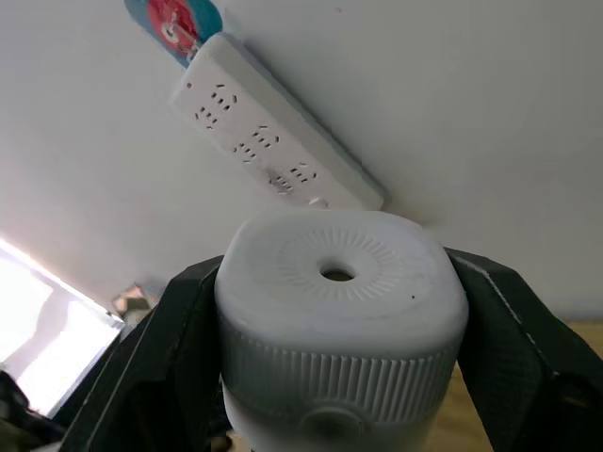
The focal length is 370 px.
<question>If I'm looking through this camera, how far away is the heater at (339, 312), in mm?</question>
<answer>approx. 71 millimeters</answer>
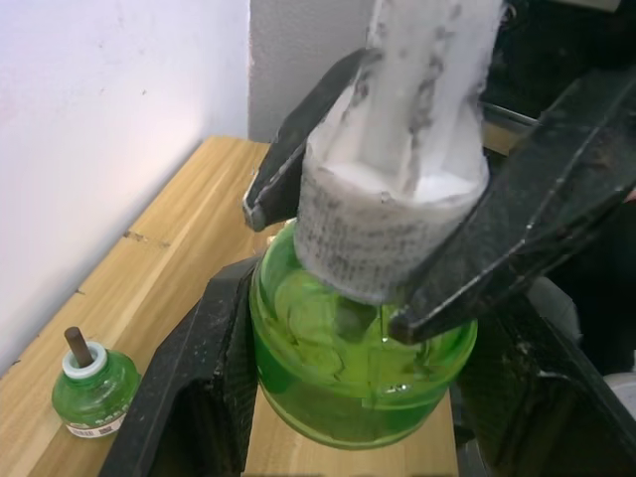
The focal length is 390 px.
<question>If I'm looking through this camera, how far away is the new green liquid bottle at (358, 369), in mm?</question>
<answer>approx. 63 millimeters</answer>
